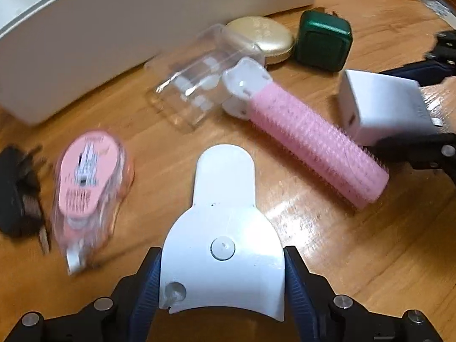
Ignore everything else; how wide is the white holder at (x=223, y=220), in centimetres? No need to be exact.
That'd be about 5 centimetres.
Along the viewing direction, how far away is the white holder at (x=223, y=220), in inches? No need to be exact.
Somewhere near 5 inches.
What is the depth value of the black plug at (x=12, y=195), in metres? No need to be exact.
The black plug at (x=12, y=195) sits about 0.12 metres away.
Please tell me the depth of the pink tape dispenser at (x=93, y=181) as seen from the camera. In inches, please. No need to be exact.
5 inches.
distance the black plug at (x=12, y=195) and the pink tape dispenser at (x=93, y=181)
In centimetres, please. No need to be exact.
I'd say 6 centimetres.
